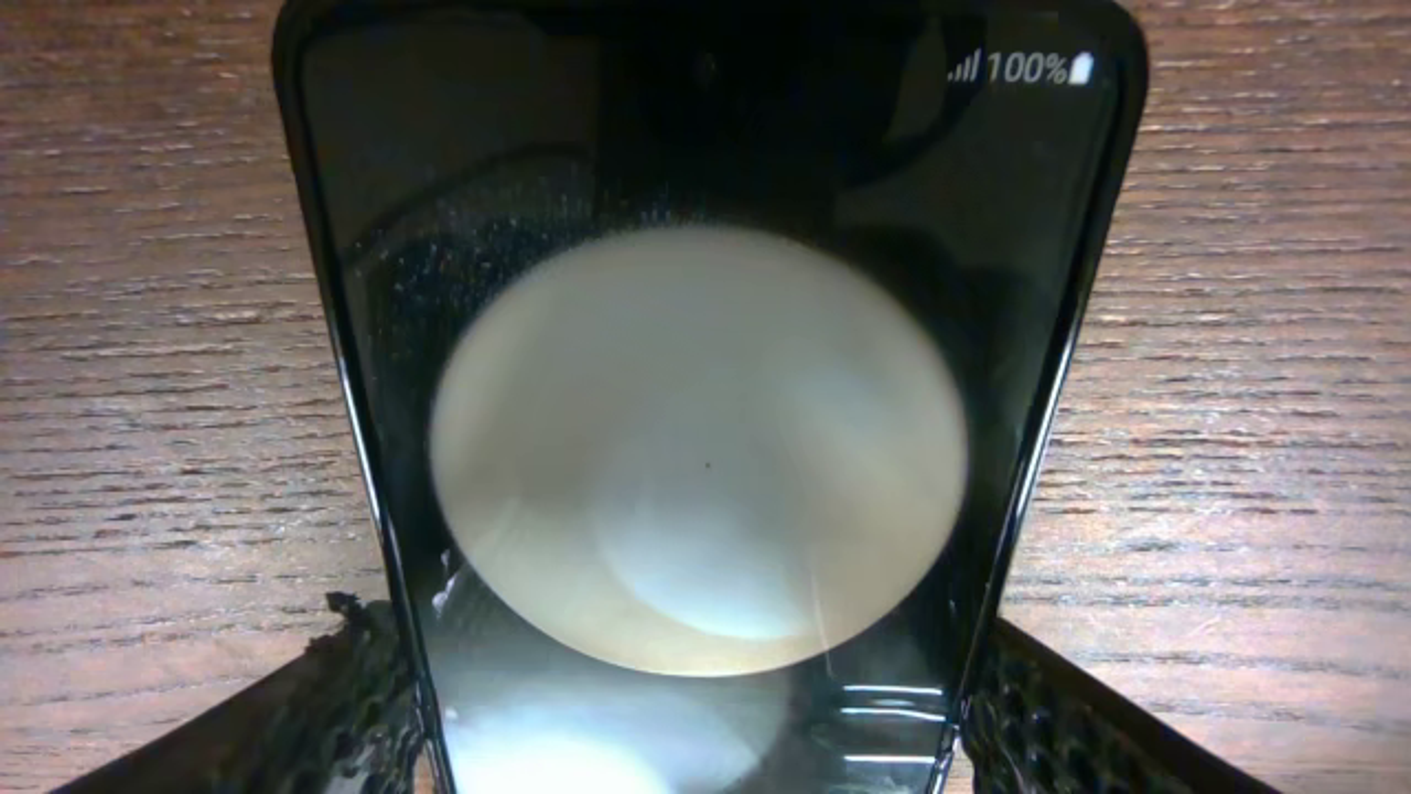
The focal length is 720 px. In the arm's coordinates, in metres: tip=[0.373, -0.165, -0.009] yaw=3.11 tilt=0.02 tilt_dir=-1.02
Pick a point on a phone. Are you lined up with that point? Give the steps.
Phone: at (541, 140)
Going straight down, the gripper lands at: (699, 651)
Offset right in the image ≈ -0.014 m
Offset up in the image ≈ 0.065 m
Image right, in the arm's axes = (cos(yaw), sin(yaw)) = (cos(3.11), sin(3.11)) = (-1.000, 0.032)
Image up, in the arm's axes = (-sin(yaw), cos(yaw)) = (-0.032, -1.000)
Move = offset right * image right + offset up * image up = -0.014 * (-1.000, 0.032) + 0.065 * (-0.032, -1.000) = (0.012, -0.065) m
Goal = tip + move = (0.373, -0.165) + (0.012, -0.065) = (0.385, -0.230) m
Length of the move = sqrt(0.012^2 + (-0.065)^2) = 0.066 m
Lined up (within 0.02 m)? 0.066 >= 0.02, so no
